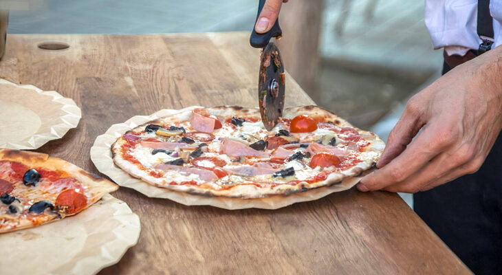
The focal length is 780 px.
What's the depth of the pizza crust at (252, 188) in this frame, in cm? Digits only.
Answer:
81.5
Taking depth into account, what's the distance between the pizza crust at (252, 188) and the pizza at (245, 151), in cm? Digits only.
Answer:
11.8
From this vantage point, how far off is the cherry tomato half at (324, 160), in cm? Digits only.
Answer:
89.4
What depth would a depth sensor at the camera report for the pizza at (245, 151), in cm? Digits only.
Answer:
92.7
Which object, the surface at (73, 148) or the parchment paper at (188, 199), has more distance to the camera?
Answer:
surface at (73, 148)
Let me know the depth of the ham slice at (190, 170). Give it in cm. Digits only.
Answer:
86.5
